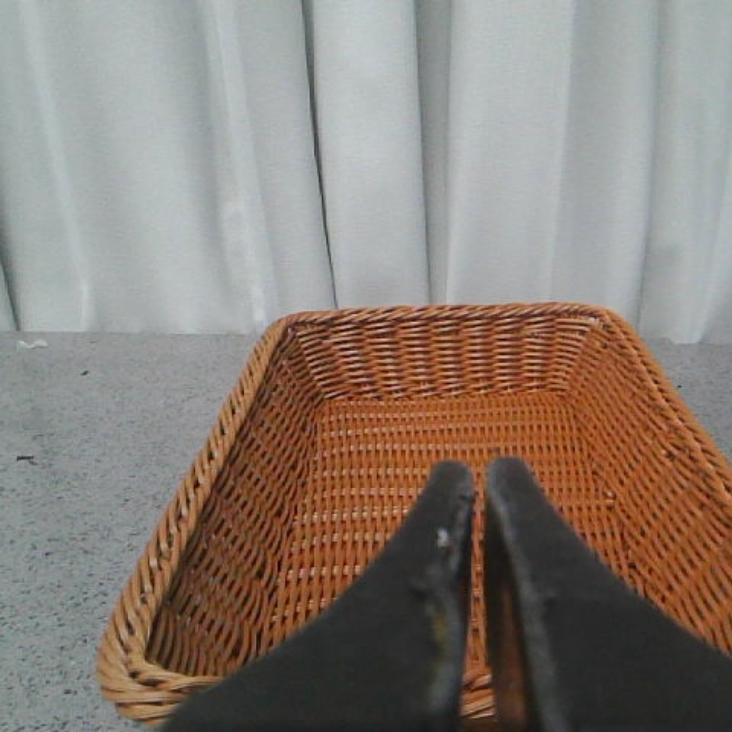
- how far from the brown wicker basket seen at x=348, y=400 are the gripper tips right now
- approx. 0.41 m
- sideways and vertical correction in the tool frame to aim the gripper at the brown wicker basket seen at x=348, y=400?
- 0.08 m left and 0.15 m down
